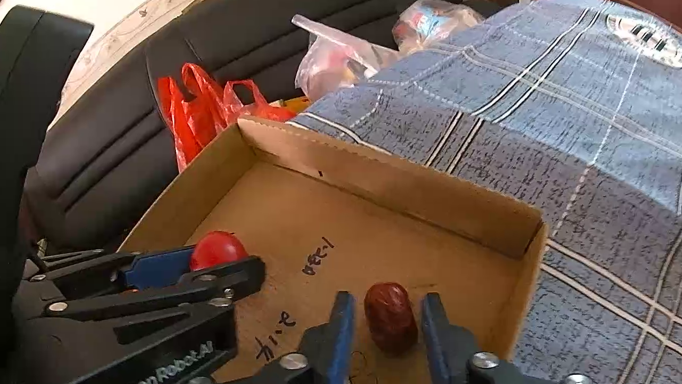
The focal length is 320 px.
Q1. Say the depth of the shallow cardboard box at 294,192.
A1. 19.5 cm.

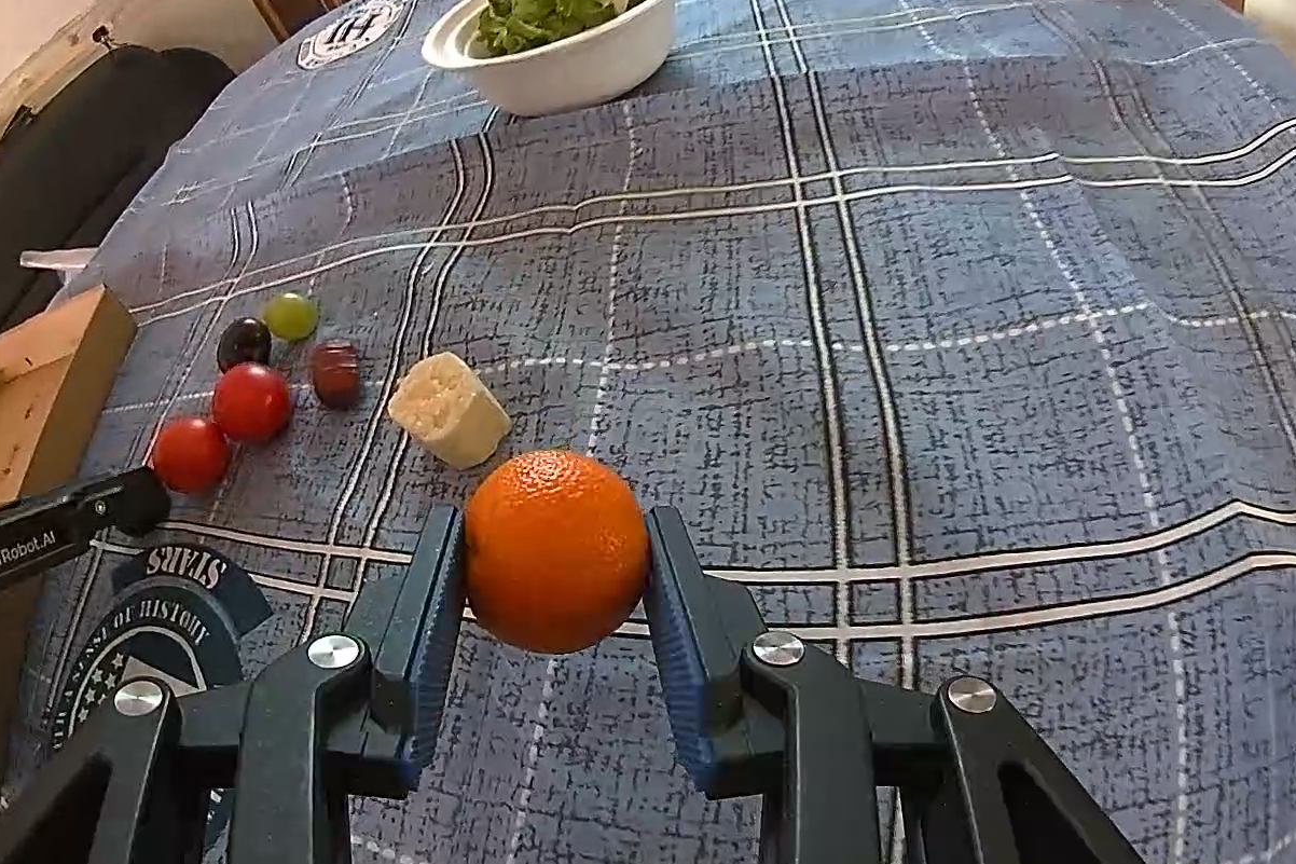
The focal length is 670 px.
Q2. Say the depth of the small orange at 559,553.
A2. 10.2 cm.

